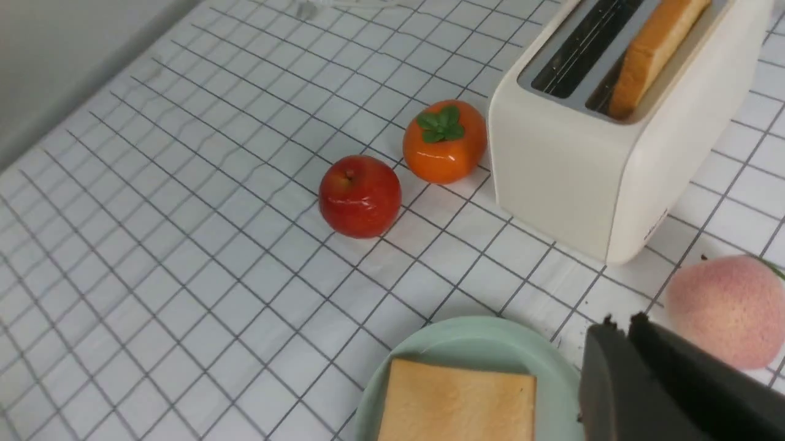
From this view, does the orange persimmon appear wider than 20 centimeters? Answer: no
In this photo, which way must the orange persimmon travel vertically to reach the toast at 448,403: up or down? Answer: down
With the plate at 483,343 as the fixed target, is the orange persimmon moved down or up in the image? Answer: down
